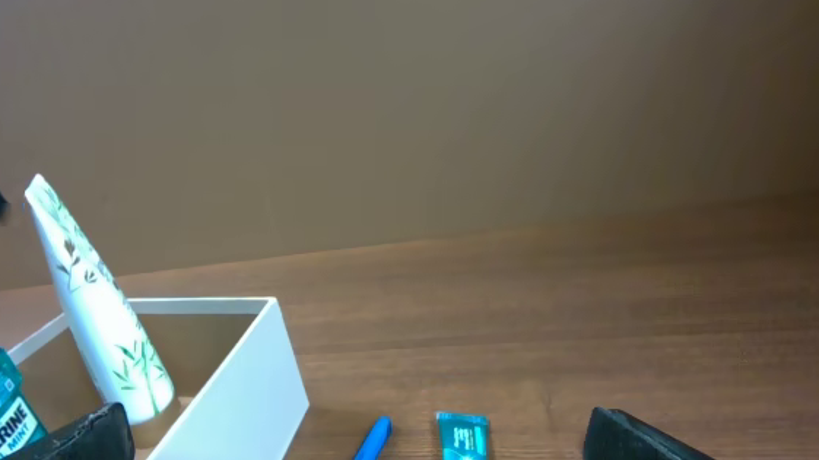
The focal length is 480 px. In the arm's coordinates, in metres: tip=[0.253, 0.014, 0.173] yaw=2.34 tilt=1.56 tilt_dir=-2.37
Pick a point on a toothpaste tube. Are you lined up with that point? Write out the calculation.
Toothpaste tube: pixel (464, 428)
Spot straight below the gripper: below the image
Offset right in the image ~ 0.032 m
Offset up in the image ~ 0.167 m
Image right, in the arm's axes = (cos(yaw), sin(yaw)) = (cos(2.34), sin(2.34)) = (-0.696, 0.718)
Image up, in the arm's axes = (-sin(yaw), cos(yaw)) = (-0.718, -0.696)
Move = offset right * image right + offset up * image up = 0.032 * (-0.696, 0.718) + 0.167 * (-0.718, -0.696) = (-0.142, -0.093) m
Target = tip + move = (0.253, 0.014) + (-0.142, -0.093) = (0.111, -0.079) m
Length of the move = sqrt((-0.142)**2 + (-0.093)**2) = 0.170 m
Lined up (within 0.02 m)? 0.170 >= 0.02, so no
